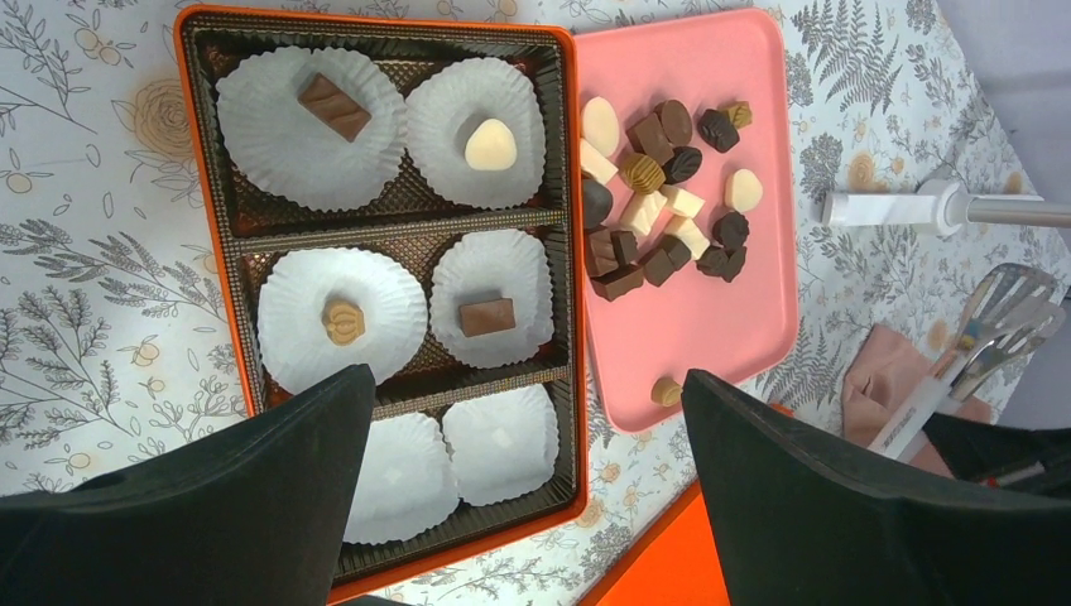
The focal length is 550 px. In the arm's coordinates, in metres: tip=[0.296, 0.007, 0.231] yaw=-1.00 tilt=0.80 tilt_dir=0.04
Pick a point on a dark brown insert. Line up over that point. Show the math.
Dark brown insert: pixel (411, 224)
Spot straight below the gripper: (378, 277)
Offset right in the picture ≈ 0.014 m
Offset up in the picture ≈ 0.034 m
Picture right, in the arm's axes = (cos(yaw), sin(yaw)) = (cos(-1.00), sin(-1.00)) = (0.540, -0.841)
Picture up, in the arm's axes = (-sin(yaw), cos(yaw)) = (0.841, 0.540)
Move = offset right × picture right + offset up × picture up = 0.014 × (0.540, -0.841) + 0.034 × (0.841, 0.540) = (0.036, 0.007) m
Target = tip + move = (0.296, 0.007) + (0.036, 0.007) = (0.332, 0.014) m
Length of the move = √(0.036² + 0.007²) = 0.037 m
Lined up before the move (within 0.02 m)? 0.037 ≥ 0.02, so no
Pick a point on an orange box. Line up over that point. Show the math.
Orange box: pixel (246, 234)
Spot straight below the gripper: (378, 277)
Offset right in the picture ≈ -0.069 m
Offset up in the picture ≈ 0.030 m
Picture right, in the arm's axes = (cos(yaw), sin(yaw)) = (cos(-1.00), sin(-1.00)) = (0.540, -0.841)
Picture up, in the arm's axes = (-sin(yaw), cos(yaw)) = (0.841, 0.540)
Move = offset right × picture right + offset up × picture up = -0.069 × (0.540, -0.841) + 0.030 × (0.841, 0.540) = (-0.012, 0.074) m
Target = tip + move = (0.296, 0.007) + (-0.012, 0.074) = (0.284, 0.081) m
Length of the move = √((-0.012)² + 0.074²) = 0.075 m
Lined up before the move (within 0.02 m)? 0.075 ≥ 0.02, so no
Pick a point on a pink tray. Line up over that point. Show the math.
Pink tray: pixel (707, 325)
Spot straight below the gripper: (378, 277)
Offset right in the picture ≈ 0.281 m
Offset up in the picture ≈ -0.062 m
Picture right, in the arm's axes = (cos(yaw), sin(yaw)) = (cos(-1.00), sin(-1.00)) = (0.540, -0.841)
Picture up, in the arm's axes = (-sin(yaw), cos(yaw)) = (0.841, 0.540)
Move = offset right × picture right + offset up × picture up = 0.281 × (0.540, -0.841) + (-0.062) × (0.841, 0.540) = (0.100, -0.270) m
Target = tip + move = (0.296, 0.007) + (0.100, -0.270) = (0.396, -0.263) m
Length of the move = √(0.100² + (-0.270)²) = 0.288 m
Lined up before the move (within 0.02 m)? 0.288 ≥ 0.02, so no
